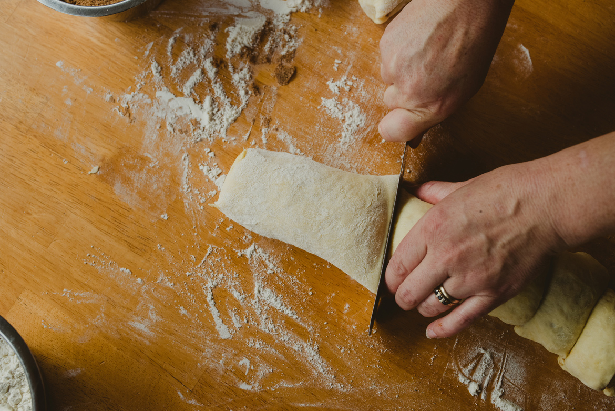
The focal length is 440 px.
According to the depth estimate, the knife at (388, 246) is 12.4 inches from the camera.
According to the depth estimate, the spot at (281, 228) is 12.4 inches from the camera.
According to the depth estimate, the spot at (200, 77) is 14.2 inches from the camera.
